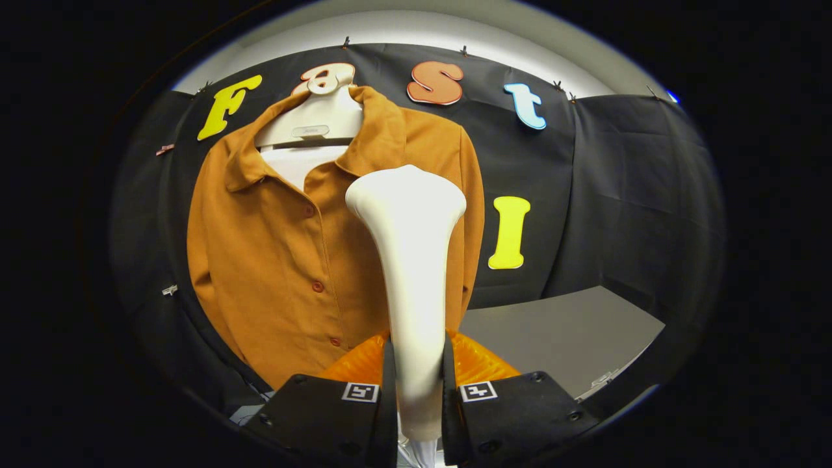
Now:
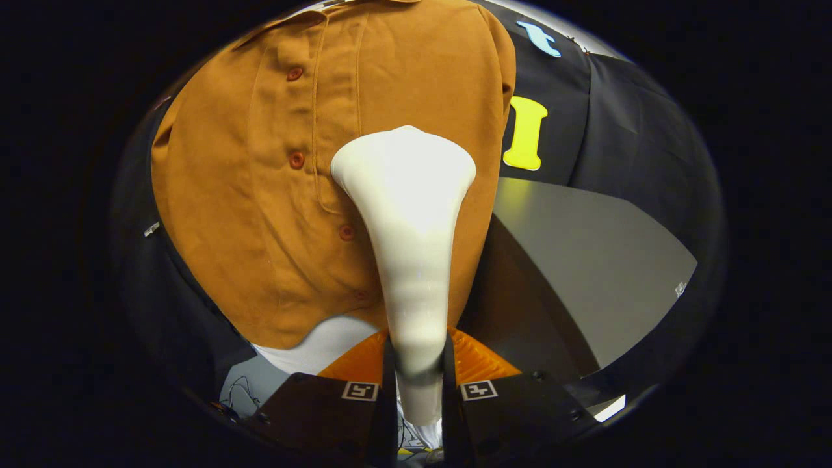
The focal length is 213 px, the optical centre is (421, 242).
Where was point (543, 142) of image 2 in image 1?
[526, 238]
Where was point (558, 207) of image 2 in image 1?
[515, 337]
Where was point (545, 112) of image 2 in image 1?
[527, 206]
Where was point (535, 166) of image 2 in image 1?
[518, 264]
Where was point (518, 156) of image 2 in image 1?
[502, 258]
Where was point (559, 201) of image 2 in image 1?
[519, 328]
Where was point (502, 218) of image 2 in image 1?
hidden
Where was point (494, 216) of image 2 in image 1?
hidden
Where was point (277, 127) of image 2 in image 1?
[315, 318]
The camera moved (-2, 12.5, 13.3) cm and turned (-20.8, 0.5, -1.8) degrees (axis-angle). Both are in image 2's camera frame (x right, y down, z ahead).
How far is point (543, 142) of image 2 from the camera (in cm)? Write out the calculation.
In image 1: (526, 238)
Lens distortion: too large to triangulate
Depth by eye ≈ 60.1 cm
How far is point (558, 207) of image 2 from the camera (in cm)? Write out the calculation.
In image 1: (515, 337)
Lens distortion: too large to triangulate
Depth by eye ≈ 22.9 cm
